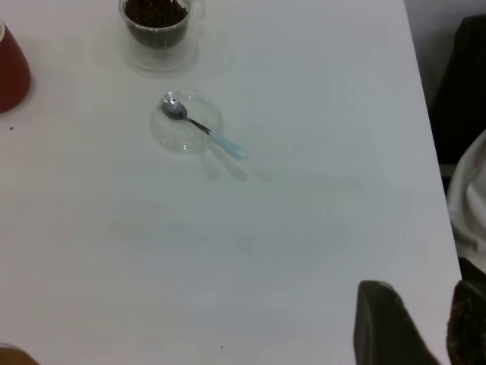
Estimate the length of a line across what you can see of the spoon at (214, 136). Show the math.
Actual span ≈ 12.7 cm
Edges: (164, 102), (245, 157)
Span in pixels = √((245 - 164)² + (157 - 102)²) = 98 px
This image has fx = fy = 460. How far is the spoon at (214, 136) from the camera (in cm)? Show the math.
Depth = focal length × actual span / span in pixels = 460 × 12.7 / 98 = 59.6 cm
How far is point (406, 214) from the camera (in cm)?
53.0
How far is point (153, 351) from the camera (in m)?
0.435
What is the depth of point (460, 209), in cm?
73.3
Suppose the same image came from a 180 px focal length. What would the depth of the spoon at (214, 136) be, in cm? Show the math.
Depth = focal length × actual span / span in pixels = 180 × 12.7 / 98 = 23.3 cm
